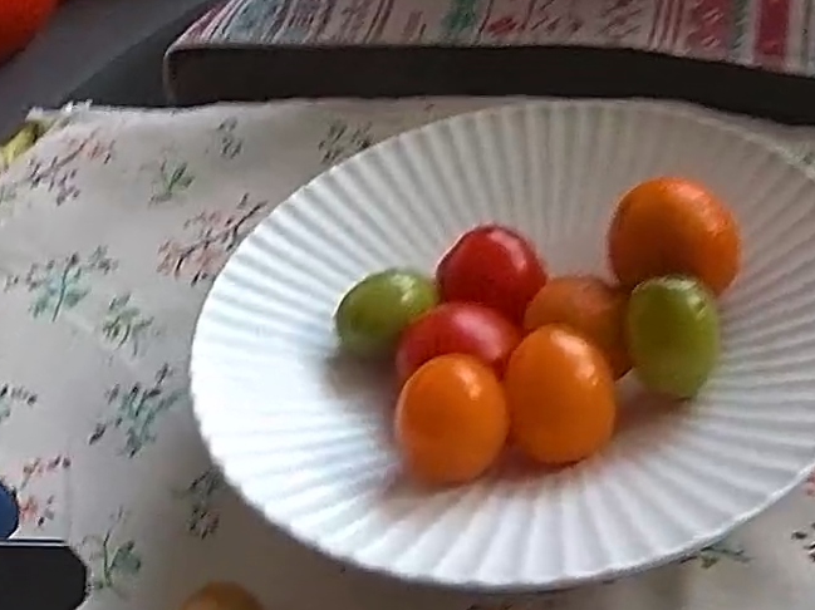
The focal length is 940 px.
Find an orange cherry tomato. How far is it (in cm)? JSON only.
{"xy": [447, 406], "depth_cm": 24.3}
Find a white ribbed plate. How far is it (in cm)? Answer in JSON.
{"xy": [294, 423], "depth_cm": 28.0}
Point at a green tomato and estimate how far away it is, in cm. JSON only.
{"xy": [671, 315], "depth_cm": 24.5}
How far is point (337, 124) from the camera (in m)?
0.436
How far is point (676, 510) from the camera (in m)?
0.213
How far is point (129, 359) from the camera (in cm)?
37.7
